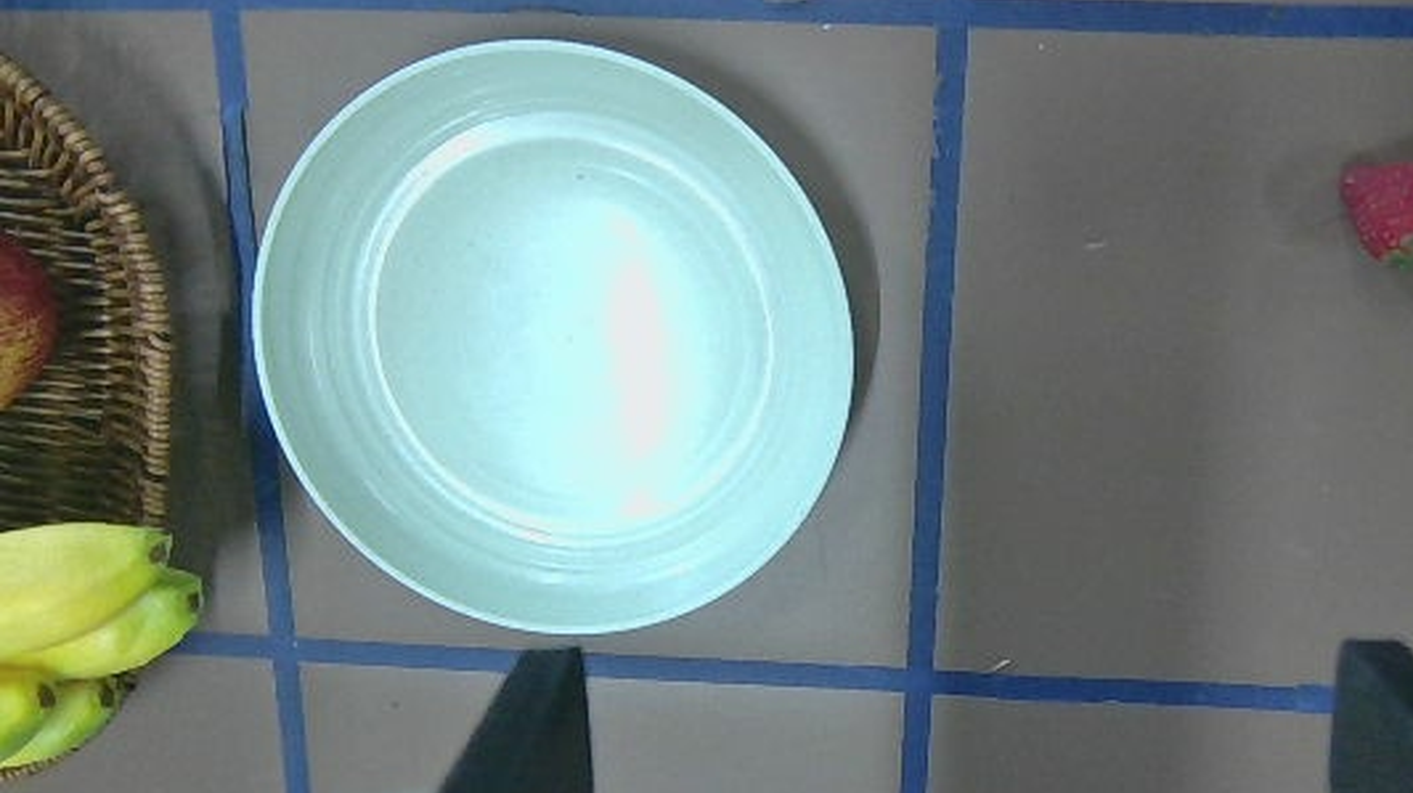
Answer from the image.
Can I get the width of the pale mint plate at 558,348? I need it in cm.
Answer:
around 19.3 cm
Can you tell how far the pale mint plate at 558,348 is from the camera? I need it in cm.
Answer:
around 41.9 cm
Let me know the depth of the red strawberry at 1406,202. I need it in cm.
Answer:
around 37.3 cm
